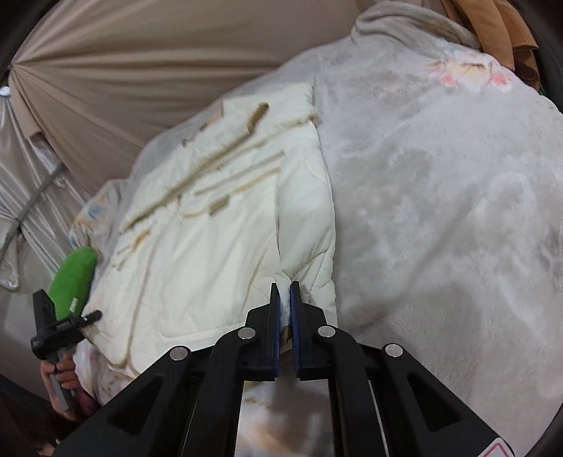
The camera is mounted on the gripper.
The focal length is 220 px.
[request] For this image, determine the depth of the blanket at (439, 210).
[reply] about 12.8 cm
[request] Can you tell how far point (249, 296) is from the camera?
[reply] about 14.9 cm
[request] Can you tell how far point (244, 298) is from the camera?
[reply] about 14.9 cm
[request] What's the distance to point (160, 202) from the camera position?
[reply] about 36.8 cm
[request] Give the depth of point (289, 142) relative to the camera.
[reply] about 25.5 cm
